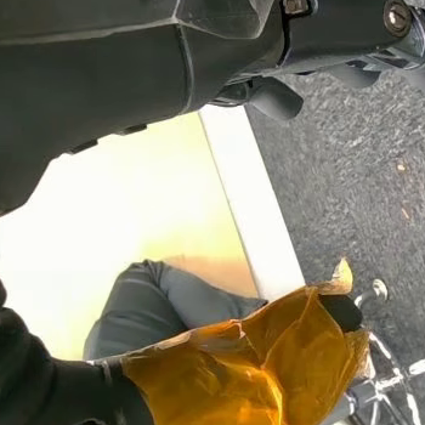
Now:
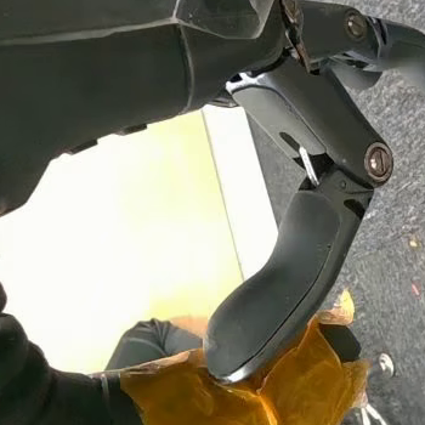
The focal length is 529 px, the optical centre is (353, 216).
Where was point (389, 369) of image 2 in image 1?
[383, 294]
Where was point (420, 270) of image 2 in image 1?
[409, 193]
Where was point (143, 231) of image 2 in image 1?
[128, 174]
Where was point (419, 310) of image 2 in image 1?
[410, 233]
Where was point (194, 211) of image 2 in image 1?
[179, 151]
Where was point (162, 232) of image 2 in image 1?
[147, 174]
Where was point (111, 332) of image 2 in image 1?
[105, 275]
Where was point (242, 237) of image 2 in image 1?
[229, 175]
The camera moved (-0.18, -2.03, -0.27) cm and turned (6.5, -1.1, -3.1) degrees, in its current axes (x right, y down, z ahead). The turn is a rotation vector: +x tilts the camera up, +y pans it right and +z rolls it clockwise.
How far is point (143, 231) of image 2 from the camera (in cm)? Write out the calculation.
Same point in image 1: (128, 174)
Lens distortion: small
With the camera's turn undone = (128, 174) rotated by (-6.5, 1.1, 3.1) degrees = (142, 222)
Parallax in y = 222 - 231 = -9 px, too small to triangulate
Depth ~ 118.9 cm
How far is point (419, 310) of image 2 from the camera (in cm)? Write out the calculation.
Same point in image 1: (410, 233)
Lens distortion: small
With the camera's turn undone = (410, 233) rotated by (-6.5, 1.1, 3.1) degrees = (418, 297)
Parallax in y = 297 - 310 = -13 px
Pixels from centre = 297 - 216 = 81 px
Depth = (focal length * move down - pixels from centre * move ahead) / parallax = (529 * (-2.03) - 81 * (-0.27)) / (-13) = (-1073.87 - (-21.87)) / (-13) = -1052 / (-13) = 80.9 cm
